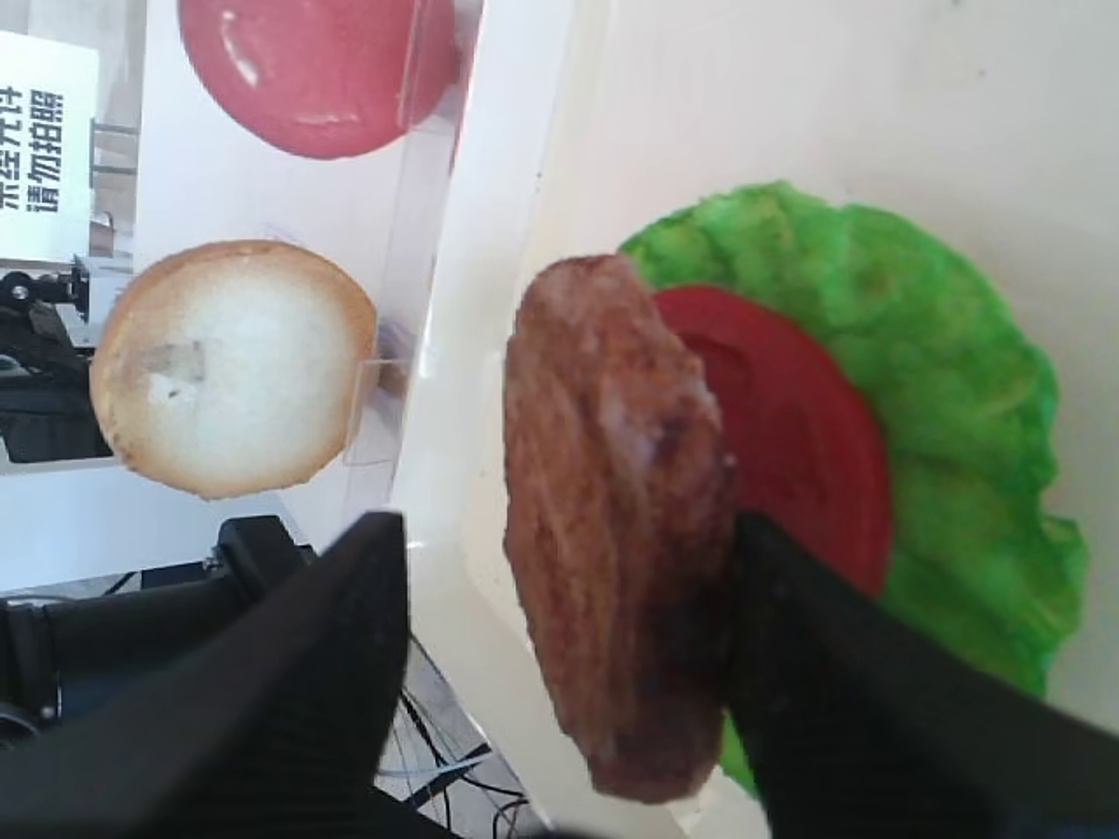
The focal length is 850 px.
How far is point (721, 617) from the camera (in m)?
0.114
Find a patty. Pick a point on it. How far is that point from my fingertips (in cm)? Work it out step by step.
Where the fingertips would meet: at (561, 566), depth ~ 12.2 cm
Patty: at (612, 525), depth ~ 11.4 cm
Forward = object depth - fingertip depth = 11.4 - 12.2 = -0.8 cm
Right of the fingertips ~ 0.7 cm
Down from the fingertips ~ -0.7 cm
Straight-line distance = sqrt(forward**2 + right**2 + down**2) = sqrt((-0.8)**2 + 0.7**2 + (-0.7)**2) = 1.3 cm
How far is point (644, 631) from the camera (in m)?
0.112
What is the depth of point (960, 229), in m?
0.153
